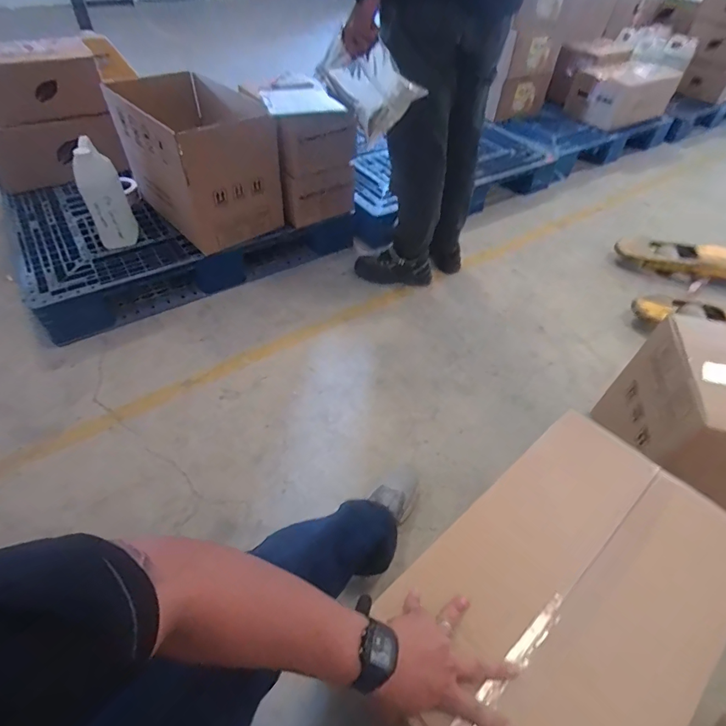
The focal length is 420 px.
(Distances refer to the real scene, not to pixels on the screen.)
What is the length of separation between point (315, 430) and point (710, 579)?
82.6 cm

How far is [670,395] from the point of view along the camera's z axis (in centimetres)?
85.7

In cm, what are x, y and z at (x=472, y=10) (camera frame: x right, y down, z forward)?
(24.7, -80.0, 94.5)

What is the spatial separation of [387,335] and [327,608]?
3.393ft

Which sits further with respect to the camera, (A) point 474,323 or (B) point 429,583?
(A) point 474,323

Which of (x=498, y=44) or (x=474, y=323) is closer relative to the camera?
(x=498, y=44)

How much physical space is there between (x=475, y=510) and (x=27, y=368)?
135.0 centimetres

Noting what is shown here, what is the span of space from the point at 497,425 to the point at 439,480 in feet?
0.81

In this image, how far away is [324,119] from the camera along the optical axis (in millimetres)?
1243

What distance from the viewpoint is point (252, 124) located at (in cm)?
114.9

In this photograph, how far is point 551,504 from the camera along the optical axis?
61.4 centimetres

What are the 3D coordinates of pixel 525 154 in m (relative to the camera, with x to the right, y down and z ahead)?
(0.768, -0.983, 1.963)

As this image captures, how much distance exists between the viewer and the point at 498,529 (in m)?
0.59

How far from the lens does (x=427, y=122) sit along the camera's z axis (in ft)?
3.78

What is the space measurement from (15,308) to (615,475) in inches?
69.91

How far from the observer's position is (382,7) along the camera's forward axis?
0.94 m

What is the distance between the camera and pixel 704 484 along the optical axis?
82.8 centimetres

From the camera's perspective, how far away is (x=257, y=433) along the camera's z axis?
1.11 metres

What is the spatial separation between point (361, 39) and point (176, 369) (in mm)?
1001

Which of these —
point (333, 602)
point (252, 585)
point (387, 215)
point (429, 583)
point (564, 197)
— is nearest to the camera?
point (252, 585)

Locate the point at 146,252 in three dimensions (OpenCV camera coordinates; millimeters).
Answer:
(-696, -355, 1336)

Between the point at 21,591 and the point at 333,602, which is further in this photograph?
the point at 333,602

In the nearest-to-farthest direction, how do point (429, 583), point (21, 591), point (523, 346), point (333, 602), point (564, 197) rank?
1. point (21, 591)
2. point (333, 602)
3. point (429, 583)
4. point (523, 346)
5. point (564, 197)
